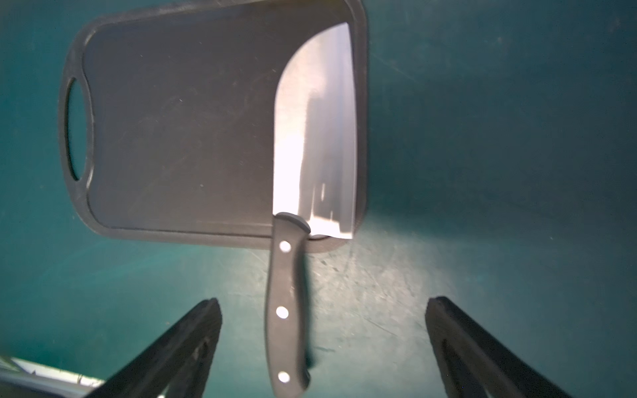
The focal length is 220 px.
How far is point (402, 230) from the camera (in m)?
0.175
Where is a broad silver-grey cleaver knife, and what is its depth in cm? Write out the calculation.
Position in the image: (315, 101)
Opposite edges: (272, 208), (354, 212)
Apparent size = sqrt((354 - 272)**2 + (212 - 208)**2) = 82 px
Physical size ~ 6.9 cm
Distance from the camera = focal length * physical size / apparent size = 220 * 6.9 / 82 = 18.5 cm
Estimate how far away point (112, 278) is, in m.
0.233
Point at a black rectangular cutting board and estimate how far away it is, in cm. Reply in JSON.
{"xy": [177, 69], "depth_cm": 21.1}
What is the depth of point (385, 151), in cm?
17.7
